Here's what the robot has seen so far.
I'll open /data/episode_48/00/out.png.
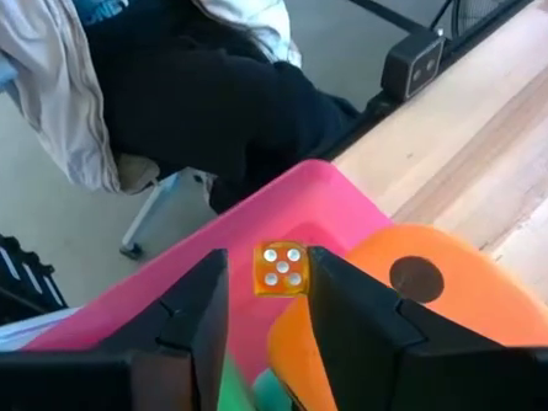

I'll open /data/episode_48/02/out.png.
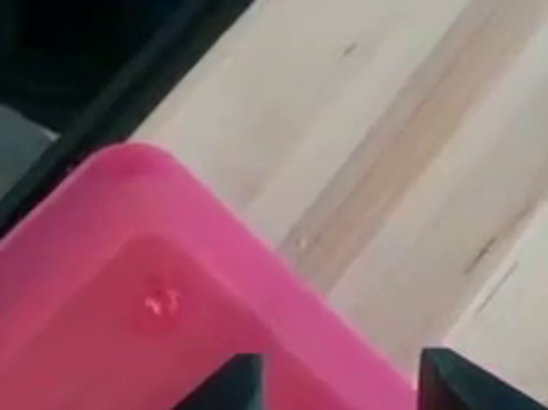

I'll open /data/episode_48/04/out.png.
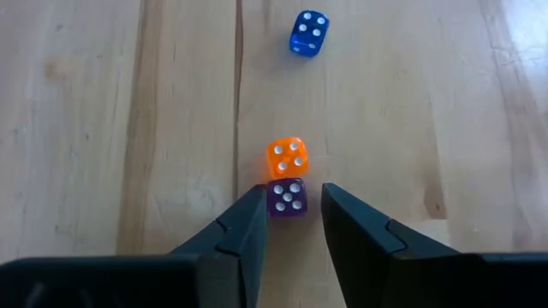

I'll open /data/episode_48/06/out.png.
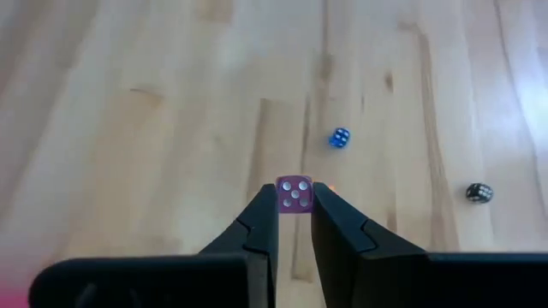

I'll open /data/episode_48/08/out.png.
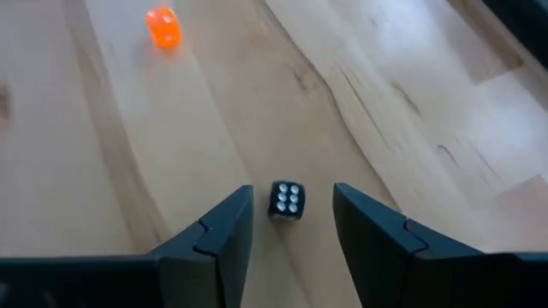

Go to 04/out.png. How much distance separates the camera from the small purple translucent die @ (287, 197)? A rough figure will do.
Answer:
approximately 10 cm
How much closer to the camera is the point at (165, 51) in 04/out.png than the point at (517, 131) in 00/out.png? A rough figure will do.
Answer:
24 cm
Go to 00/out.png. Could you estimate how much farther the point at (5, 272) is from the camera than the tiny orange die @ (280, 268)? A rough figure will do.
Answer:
approximately 27 cm
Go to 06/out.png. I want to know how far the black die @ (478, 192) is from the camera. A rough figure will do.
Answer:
approximately 24 cm
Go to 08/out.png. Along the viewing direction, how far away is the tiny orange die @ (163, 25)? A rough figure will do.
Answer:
approximately 14 cm
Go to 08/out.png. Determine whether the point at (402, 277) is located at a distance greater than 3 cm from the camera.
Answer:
yep
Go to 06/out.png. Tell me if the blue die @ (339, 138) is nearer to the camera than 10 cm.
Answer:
nope
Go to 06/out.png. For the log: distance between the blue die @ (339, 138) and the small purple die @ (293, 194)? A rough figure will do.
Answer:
approximately 15 cm
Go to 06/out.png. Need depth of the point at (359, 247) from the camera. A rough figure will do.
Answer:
approximately 6 cm
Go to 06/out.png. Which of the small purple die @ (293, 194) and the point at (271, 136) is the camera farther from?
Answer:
the point at (271, 136)
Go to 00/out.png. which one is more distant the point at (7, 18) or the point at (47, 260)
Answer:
the point at (47, 260)
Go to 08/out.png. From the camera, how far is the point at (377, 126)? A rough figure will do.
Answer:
approximately 14 cm
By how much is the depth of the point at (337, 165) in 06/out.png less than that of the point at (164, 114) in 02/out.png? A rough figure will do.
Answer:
6 cm
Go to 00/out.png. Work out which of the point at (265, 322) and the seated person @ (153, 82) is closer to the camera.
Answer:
the point at (265, 322)
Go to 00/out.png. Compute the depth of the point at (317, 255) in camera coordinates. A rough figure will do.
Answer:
approximately 10 cm
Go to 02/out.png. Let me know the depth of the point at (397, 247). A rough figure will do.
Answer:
approximately 30 cm
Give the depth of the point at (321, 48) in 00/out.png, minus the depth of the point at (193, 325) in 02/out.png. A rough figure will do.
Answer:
142 cm
